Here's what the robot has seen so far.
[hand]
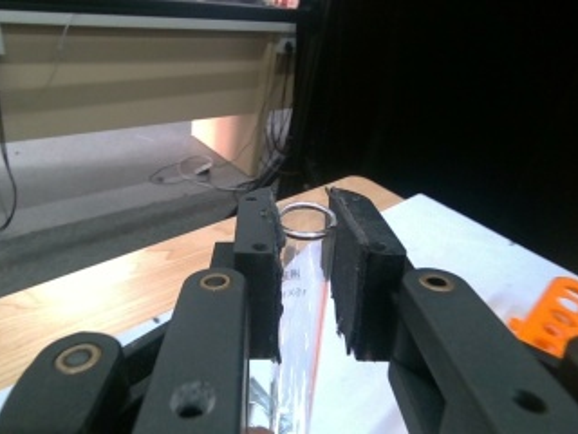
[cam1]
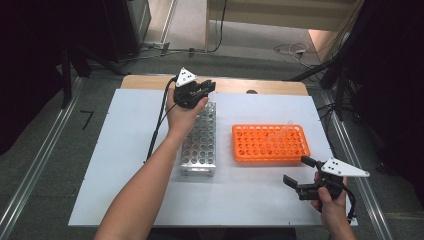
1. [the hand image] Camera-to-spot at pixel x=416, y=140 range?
About 122 centimeters.
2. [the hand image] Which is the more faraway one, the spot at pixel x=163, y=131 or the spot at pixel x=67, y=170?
The more distant is the spot at pixel x=163, y=131.
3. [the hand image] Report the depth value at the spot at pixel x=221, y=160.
Roughly 205 centimeters from the viewpoint.
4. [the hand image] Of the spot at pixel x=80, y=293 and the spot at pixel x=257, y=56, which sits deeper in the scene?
That's the spot at pixel x=257, y=56.
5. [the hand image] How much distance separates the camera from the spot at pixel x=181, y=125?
I'd say 233 centimeters.
